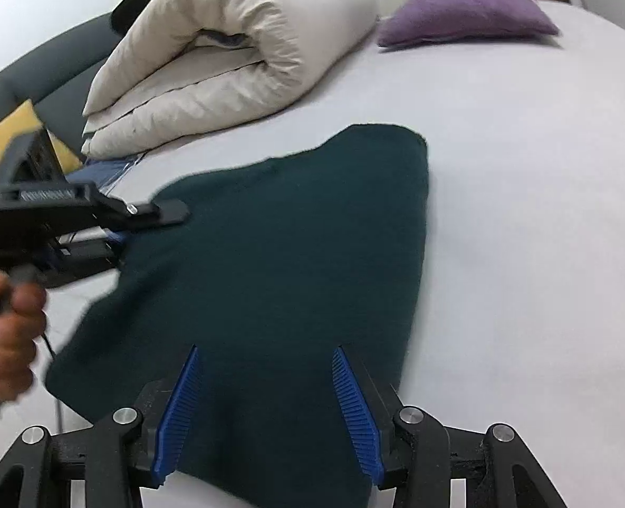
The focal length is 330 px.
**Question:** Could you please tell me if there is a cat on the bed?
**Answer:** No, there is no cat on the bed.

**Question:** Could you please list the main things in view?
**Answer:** Dark green cloth, rolled duvet, cushions, bed, grippers, hand

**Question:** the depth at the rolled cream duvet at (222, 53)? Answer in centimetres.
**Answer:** 57.7 centimetres.

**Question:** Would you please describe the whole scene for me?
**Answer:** A dark green piece of fabric is laid out on a bed with a white cover, with a gripper at its left side and another gripper's jaws in the foreground. Behind it are a folded cream duvet, a purple cushion and a yellow cushion. Part of a person's hand shows at the left edge.

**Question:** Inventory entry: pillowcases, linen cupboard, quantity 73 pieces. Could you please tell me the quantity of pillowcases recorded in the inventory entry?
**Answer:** 73 pieces

